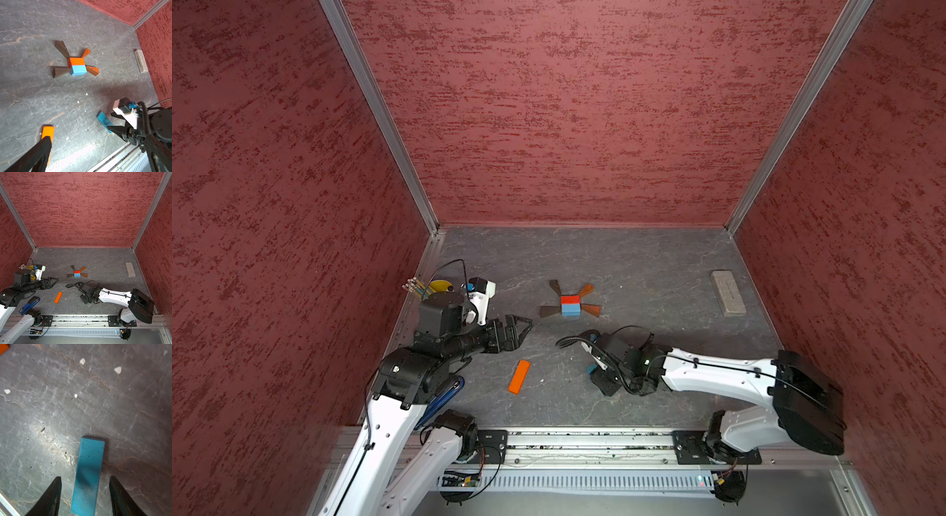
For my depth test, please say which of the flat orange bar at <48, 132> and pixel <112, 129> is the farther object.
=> Pixel <112, 129>
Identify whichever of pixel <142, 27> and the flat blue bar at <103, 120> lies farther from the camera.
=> Pixel <142, 27>
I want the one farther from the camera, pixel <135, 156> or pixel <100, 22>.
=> Pixel <100, 22>
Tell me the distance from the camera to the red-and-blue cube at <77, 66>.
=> 37.7 cm
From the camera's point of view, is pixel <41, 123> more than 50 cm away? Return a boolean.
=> False
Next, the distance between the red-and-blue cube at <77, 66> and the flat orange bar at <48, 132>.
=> 22.5 cm
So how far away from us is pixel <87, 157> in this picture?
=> 33.3 cm
